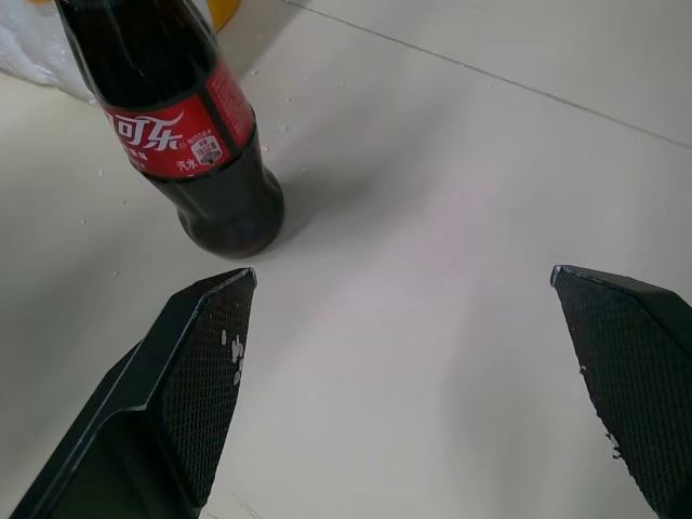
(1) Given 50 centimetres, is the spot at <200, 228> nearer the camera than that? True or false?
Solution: True
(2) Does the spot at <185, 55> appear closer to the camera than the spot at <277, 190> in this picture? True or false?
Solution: True
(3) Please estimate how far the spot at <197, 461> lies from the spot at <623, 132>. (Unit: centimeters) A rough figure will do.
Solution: 32
